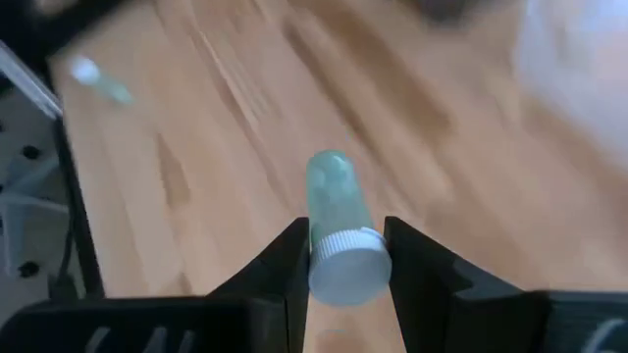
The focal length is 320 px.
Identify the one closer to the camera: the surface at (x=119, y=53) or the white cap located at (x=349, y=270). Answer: white cap located at (x=349, y=270)
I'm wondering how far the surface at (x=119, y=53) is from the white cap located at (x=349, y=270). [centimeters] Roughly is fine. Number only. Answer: 52
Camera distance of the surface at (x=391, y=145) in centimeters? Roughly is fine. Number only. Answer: 31
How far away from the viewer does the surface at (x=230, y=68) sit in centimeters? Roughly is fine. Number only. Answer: 39
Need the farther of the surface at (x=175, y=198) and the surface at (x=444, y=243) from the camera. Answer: surface at (x=175, y=198)
